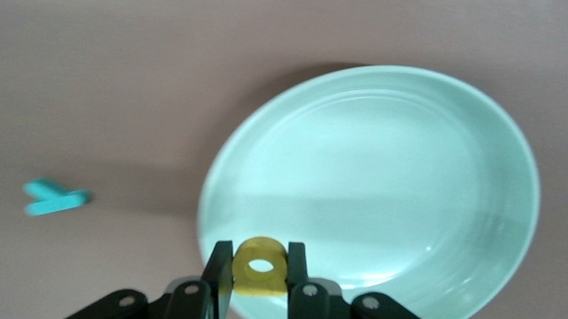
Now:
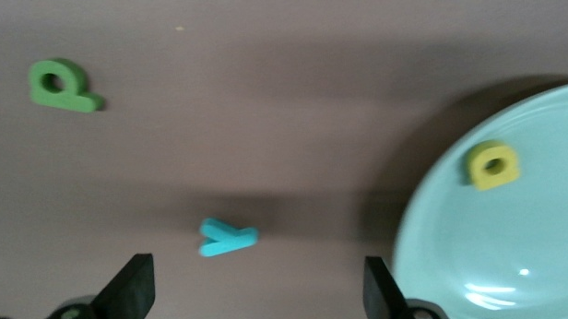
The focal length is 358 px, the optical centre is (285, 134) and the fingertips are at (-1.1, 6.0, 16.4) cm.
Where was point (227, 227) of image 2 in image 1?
[56, 188]
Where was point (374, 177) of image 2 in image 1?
[199, 150]
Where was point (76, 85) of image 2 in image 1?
out of view
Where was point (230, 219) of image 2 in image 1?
[60, 181]
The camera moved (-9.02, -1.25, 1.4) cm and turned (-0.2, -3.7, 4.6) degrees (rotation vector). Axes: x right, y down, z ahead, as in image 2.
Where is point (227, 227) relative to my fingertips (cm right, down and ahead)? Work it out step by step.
In image 1: (56, 188)
Lens distortion: small
Without the rotation = (56, 188) rotated by (0.2, 3.7, -4.6) degrees = (92, 201)
Shift in x = 92 - 227 = -135 px
Pixels from centre = 92 - 285 = -193 px
Depth = (focal length × move right - pixels from centre × move ahead) / shift = (358 × (-9.02) - (-193) × 1.4) / (-135) = (-3229.16 - (-270.2)) / (-135) = -2958.96 / (-135) = 21.9 cm
Right of the camera = (x - centre x) × depth / focal length = (227 - 285) × 21.9 / 358 = -3.5 cm
Down from the camera = (y - centre y) × depth / focal length = (227 - 134) × 21.9 / 358 = 5.7 cm
From the fingertips = (right, down, depth) - fingertips = (-3.5, 5.7, 21.9) - (-1.1, 6.0, 16.4) = (-2.4, -0.3, 5.5) cm
Would the fingertips close on that exact spot? no
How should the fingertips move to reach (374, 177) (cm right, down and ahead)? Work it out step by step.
In image 1: (199, 150)
Lens distortion: small
Without the rotation = (199, 150) rotated by (0.2, 3.7, -4.6) degrees = (225, 154)
Shift in x = 225 - 374 = -149 px
Pixels from centre = 225 - 285 = -60 px
Depth = (focal length × move right - pixels from centre × move ahead) / shift = (358 × (-9.02) - (-60) × 1.4) / (-149) = (-3229.16 - (-84)) / (-149) = -3145.16 / (-149) = 21.1 cm
Right of the camera = (x - centre x) × depth / focal length = (374 - 285) × 21.1 / 358 = 5.2 cm
Down from the camera = (y - centre y) × depth / focal length = (177 - 134) × 21.1 / 358 = 2.5 cm
From the fingertips = (right, down, depth) - fingertips = (5.2, 2.5, 21.1) - (-1.1, 6.0, 16.4) = (6.3, -3.5, 4.7) cm
Would the fingertips close on that exact spot? no
